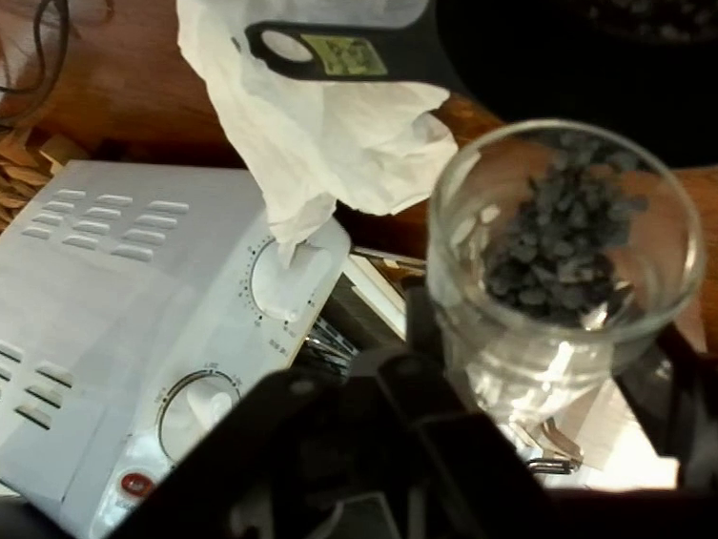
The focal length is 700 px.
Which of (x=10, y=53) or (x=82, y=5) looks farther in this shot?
(x=10, y=53)

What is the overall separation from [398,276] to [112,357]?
0.472 feet

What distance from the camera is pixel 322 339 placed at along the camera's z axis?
496 millimetres

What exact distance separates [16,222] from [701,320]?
1.254 feet

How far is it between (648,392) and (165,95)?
11.48 inches

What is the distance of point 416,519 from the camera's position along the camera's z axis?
108mm

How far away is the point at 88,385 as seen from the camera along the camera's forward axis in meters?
0.305

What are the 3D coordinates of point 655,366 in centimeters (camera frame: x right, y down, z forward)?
(6.0, 2.0, 13.8)

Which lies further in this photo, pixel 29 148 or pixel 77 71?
pixel 29 148

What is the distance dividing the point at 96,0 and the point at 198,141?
0.098m

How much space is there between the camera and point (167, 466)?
0.287 m

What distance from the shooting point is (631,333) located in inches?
5.13

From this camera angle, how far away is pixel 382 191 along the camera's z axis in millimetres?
266

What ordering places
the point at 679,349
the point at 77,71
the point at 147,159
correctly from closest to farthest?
1. the point at 679,349
2. the point at 77,71
3. the point at 147,159

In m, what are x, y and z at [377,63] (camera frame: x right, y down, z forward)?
(0.005, -0.057, 0.191)

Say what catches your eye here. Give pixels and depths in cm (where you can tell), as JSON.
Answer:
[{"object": "cup", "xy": [531, 359]}, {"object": "black scoop", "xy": [583, 83], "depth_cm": 18.4}, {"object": "white paper", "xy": [374, 144], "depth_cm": 24.8}]

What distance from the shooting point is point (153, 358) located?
0.954 feet

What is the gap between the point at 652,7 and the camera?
0.565 feet
